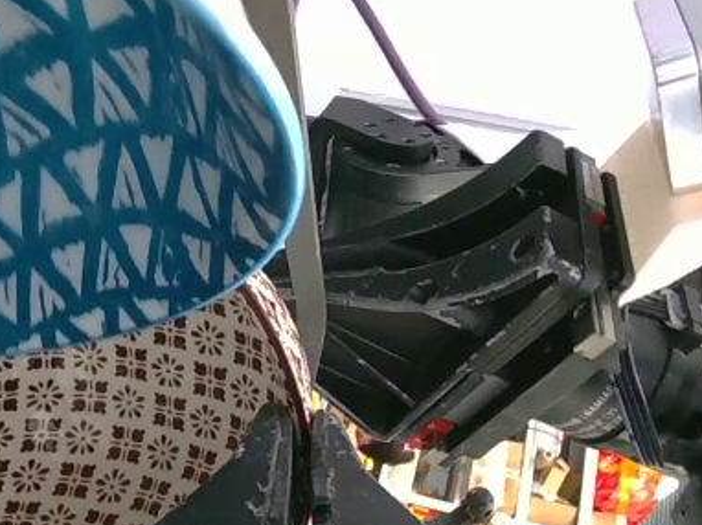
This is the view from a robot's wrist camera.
**How long is a straight line from the fingertips to the beige patterned bowl at (94,437) in centimetres?**
6.1 centimeters away.

**What's the along-axis gap between the gripper tips and the blue patterned bowl at (37,138) in centimetres?**
1.3 centimeters forward.

**The blue patterned bowl at (37,138) sideways from the fingers: how far in centimetres?**
Probably 4.2 centimeters to the left.

